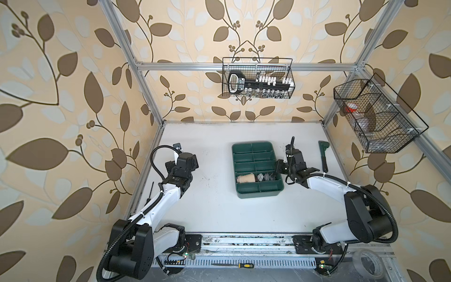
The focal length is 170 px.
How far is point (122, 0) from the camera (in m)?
0.736
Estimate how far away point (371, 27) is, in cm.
80.4
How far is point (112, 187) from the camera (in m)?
0.797
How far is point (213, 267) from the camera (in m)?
0.706
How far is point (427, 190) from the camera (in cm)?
60.9
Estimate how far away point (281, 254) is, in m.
0.736
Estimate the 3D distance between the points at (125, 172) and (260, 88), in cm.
81.1
